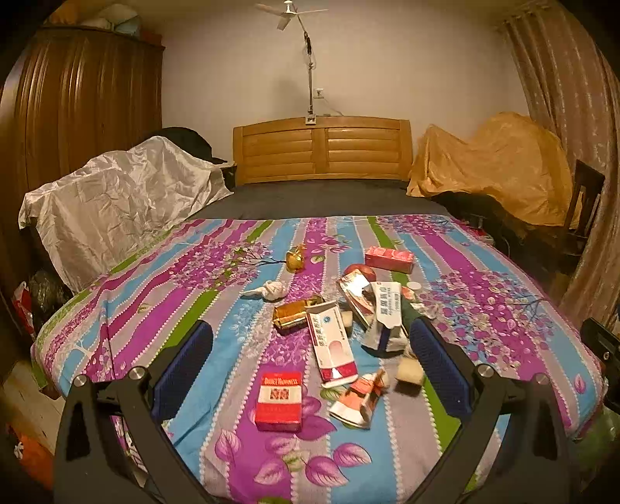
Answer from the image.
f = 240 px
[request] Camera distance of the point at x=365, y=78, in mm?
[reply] 1545 mm
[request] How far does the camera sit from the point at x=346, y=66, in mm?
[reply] 1509 mm
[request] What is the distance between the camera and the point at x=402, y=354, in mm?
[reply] 353 mm
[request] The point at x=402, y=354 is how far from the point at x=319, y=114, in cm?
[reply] 192.6 cm
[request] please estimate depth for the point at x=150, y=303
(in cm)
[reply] 49.2 cm
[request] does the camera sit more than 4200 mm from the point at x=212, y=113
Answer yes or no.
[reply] no
